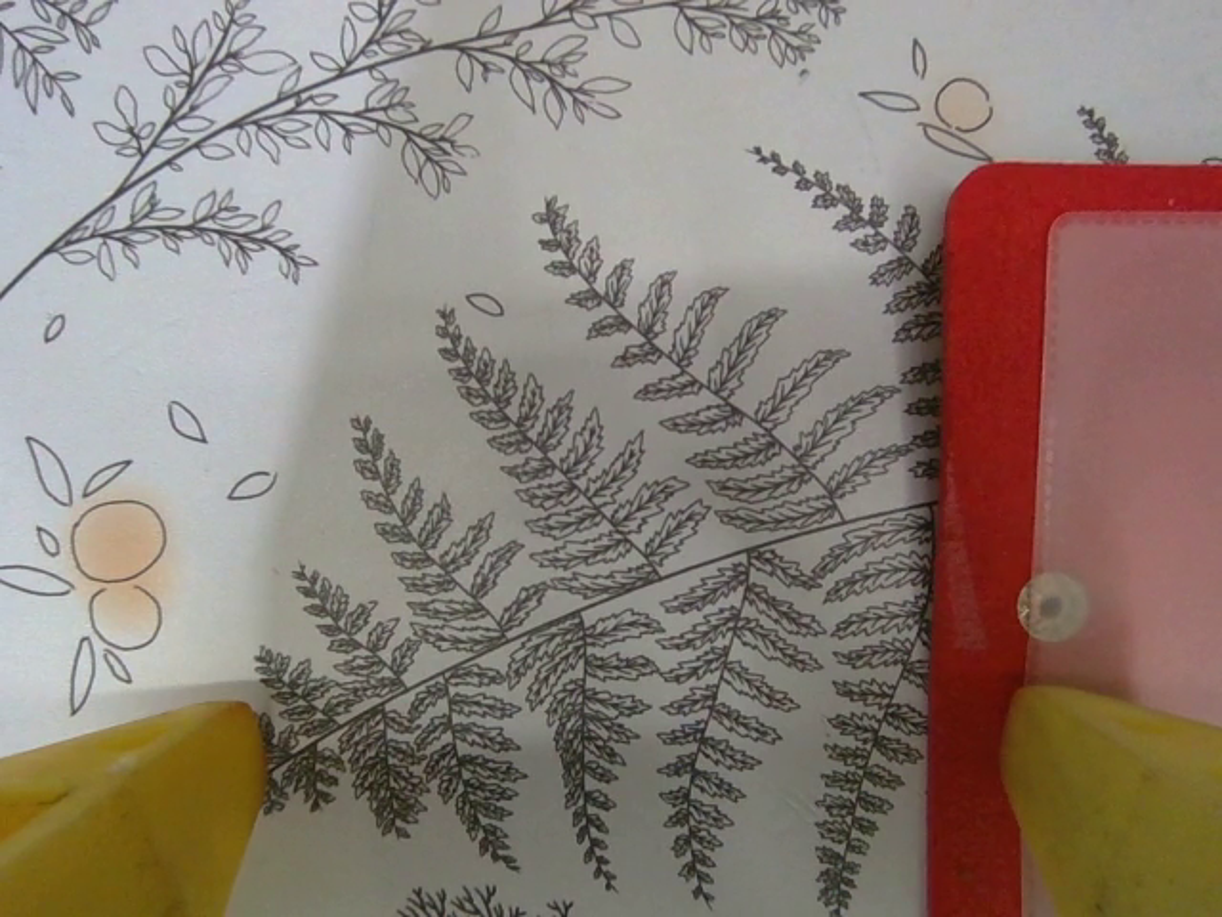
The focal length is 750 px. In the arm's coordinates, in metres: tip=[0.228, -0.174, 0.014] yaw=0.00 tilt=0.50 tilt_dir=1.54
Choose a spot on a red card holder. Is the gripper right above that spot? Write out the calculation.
Red card holder: at (1083, 268)
Going straight down, the gripper lands at: (631, 725)
Offset right in the picture ≈ 0.057 m
Offset up in the picture ≈ 0.057 m
Picture right, in the arm's axes = (cos(yaw), sin(yaw)) = (cos(0.00), sin(0.00)) = (1.000, 0.000)
Picture up, in the arm's axes = (-sin(yaw), cos(yaw)) = (0.000, 1.000)
Move = offset right * picture right + offset up * picture up = 0.057 * (1.000, 0.000) + 0.057 * (0.000, 1.000) = (0.057, 0.057) m
Target = tip + move = (0.228, -0.174) + (0.057, 0.057) = (0.285, -0.117) m
Distance to move = sqrt(0.057^2 + 0.057^2) = 0.081 m
Lined up (within 0.02 m)? 0.081 >= 0.02, so no
